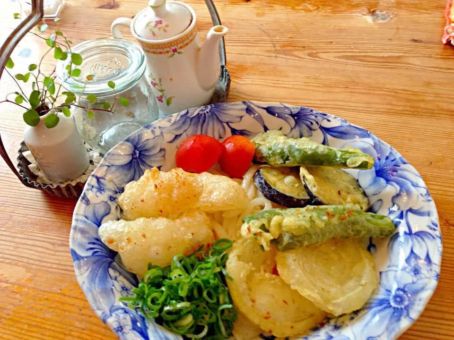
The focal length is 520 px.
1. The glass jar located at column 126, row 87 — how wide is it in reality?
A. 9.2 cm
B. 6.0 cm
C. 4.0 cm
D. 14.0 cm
A
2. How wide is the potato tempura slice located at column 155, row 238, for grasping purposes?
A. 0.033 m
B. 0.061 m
A
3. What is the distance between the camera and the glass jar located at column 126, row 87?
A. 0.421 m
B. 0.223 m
A
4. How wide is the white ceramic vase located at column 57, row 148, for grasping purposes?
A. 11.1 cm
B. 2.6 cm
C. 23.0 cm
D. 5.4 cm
D
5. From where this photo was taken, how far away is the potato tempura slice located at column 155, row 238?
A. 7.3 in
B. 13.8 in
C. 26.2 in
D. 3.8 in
B
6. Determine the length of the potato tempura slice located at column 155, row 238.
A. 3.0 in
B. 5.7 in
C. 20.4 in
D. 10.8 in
A
